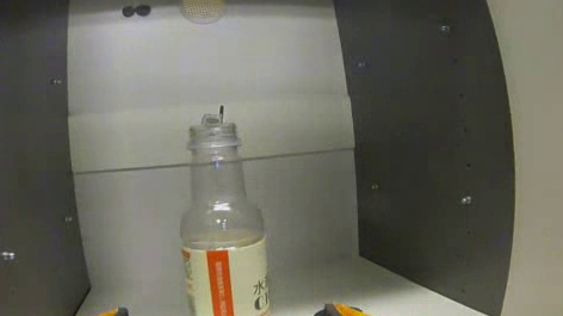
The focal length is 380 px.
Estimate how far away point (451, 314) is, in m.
0.251
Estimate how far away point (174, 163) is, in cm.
43.0
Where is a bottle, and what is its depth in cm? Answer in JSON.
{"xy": [223, 247], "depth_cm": 24.8}
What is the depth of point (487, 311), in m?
0.227
